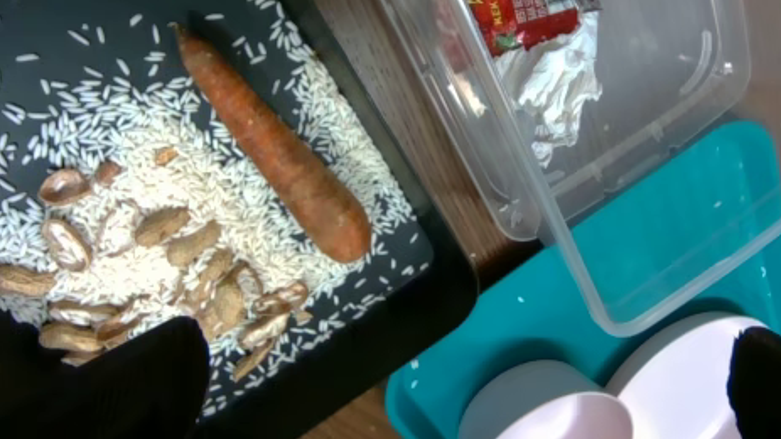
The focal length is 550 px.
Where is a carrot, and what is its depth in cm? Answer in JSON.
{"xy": [317, 196], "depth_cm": 24.4}
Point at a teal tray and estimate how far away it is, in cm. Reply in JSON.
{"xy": [530, 323], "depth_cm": 35.5}
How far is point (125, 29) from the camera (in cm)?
21.4
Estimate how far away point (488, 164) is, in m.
0.300
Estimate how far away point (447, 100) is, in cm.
27.8
